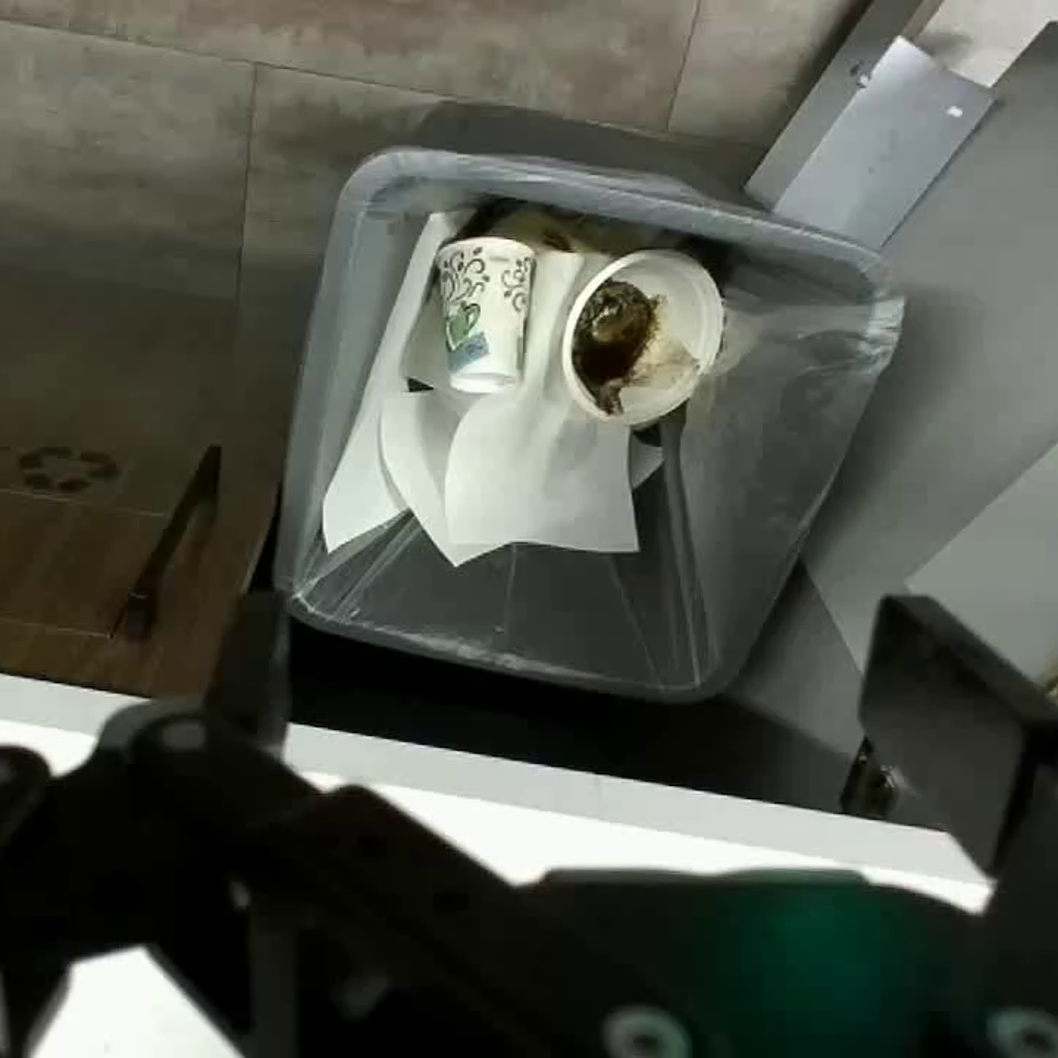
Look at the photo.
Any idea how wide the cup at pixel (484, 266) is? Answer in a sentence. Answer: The estimated width of the cup at pixel (484, 266) is 65 millimeters.
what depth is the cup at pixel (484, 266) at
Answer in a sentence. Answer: The camera sees the cup at pixel (484, 266) at a depth of 822 millimeters.
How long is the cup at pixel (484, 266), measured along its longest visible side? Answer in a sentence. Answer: At its longest, the cup at pixel (484, 266) measures roughly 123 millimeters.
